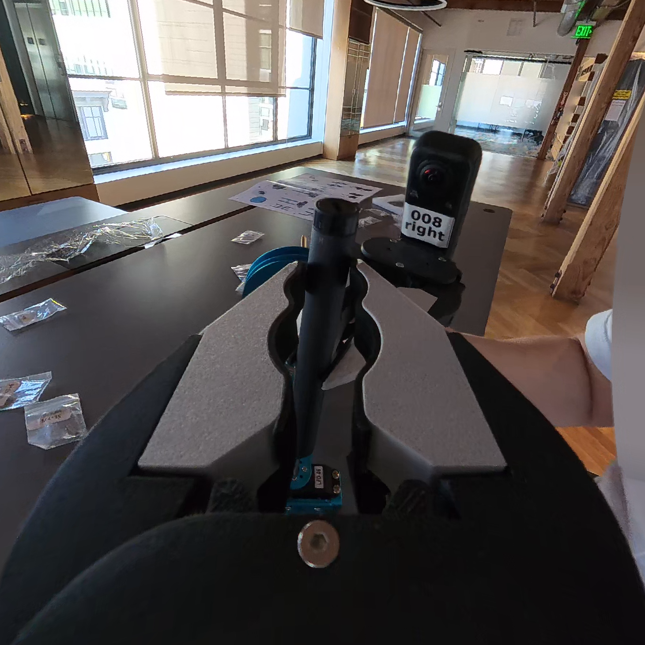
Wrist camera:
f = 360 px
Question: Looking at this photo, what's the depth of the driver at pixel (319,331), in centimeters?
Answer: 15.0 centimeters.

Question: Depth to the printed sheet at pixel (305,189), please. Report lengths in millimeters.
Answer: 1032 millimeters.

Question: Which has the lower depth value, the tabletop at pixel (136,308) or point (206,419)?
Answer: Point (206,419).

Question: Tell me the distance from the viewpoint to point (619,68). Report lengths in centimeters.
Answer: 347.9 centimeters.

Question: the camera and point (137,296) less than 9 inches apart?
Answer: No.

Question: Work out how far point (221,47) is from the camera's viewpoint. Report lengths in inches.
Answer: 167.3 inches.

